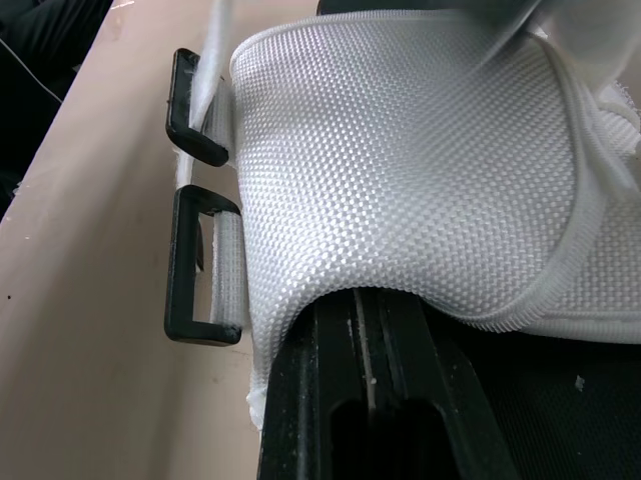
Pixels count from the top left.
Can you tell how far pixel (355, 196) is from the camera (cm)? 7.1 cm
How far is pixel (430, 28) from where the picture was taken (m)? 0.094 m
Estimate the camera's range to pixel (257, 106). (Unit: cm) 9.5 cm
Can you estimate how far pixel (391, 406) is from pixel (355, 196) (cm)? 3.5 cm
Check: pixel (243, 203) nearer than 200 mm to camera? Yes
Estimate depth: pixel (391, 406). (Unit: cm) 5.5 cm
